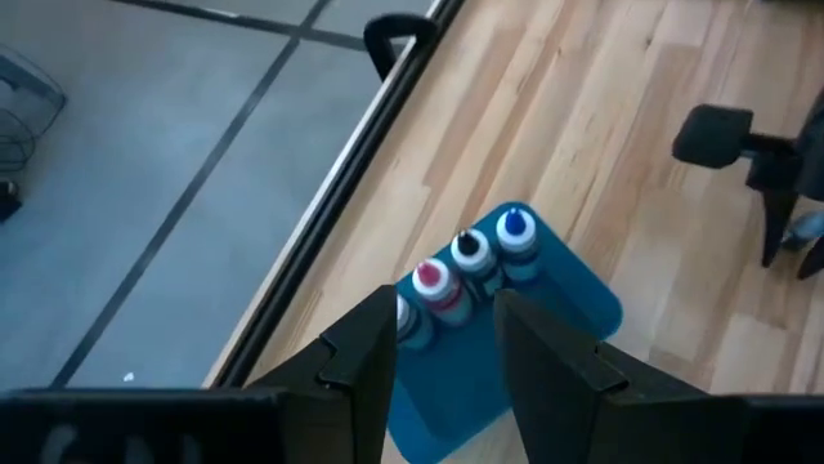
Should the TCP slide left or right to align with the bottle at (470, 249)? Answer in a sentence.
Compared with the jaws, the bottle at (470, 249) is off to the right.
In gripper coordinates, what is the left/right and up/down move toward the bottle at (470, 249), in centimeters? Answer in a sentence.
The alignment correction needed for the bottle at (470, 249) in the end effector's frame is 3.0 centimeters right and 5.9 centimeters down.
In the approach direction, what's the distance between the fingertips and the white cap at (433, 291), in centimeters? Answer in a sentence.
The along-axis distance from the fingertips to the white cap at (433, 291) works out to 17.8 centimeters.
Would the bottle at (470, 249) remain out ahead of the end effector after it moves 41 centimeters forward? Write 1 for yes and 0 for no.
0
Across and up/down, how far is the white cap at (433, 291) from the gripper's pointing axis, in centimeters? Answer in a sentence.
In the gripper frame, pointing the fingers straight at the white cap at (433, 291) calls for a shift of 0.2 centimeters right and 8.8 centimeters down.
